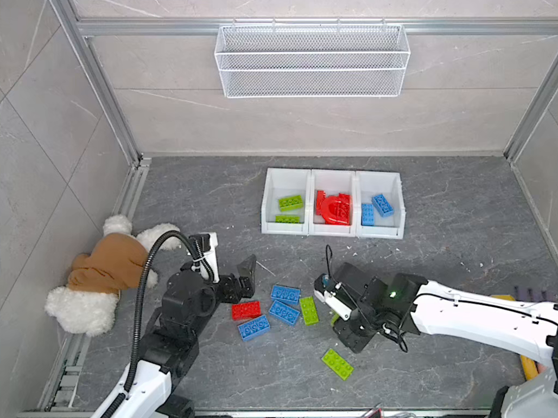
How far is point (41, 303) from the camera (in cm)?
84.9
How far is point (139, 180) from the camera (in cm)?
120.0
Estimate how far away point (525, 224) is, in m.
1.079
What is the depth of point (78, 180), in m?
0.967
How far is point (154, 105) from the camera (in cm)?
112.0
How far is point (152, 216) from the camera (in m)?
1.086
